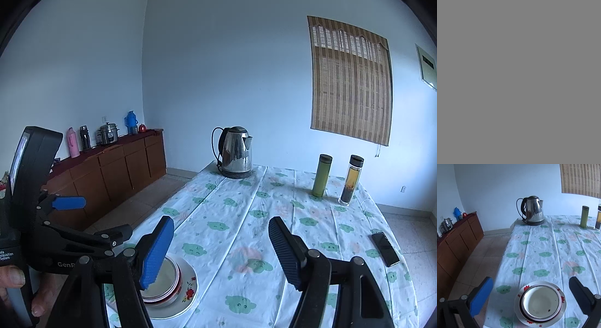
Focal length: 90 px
(1) Compare the depth of the cloud-print tablecloth at (548, 246) and the white bowl at (540, 303). Which is farther?
Solution: the cloud-print tablecloth
(2) Compare the depth of the spot at (481, 252) and the green flask at (584, 216). Which is farther?
Solution: the spot at (481, 252)
(3) Compare the depth of the spot at (457, 207) and the spot at (599, 208). Which is farther?
Solution: the spot at (457, 207)
(4) Compare the depth of the spot at (477, 234) and the steel kettle at (533, 212). Which is farther?
Solution: the spot at (477, 234)
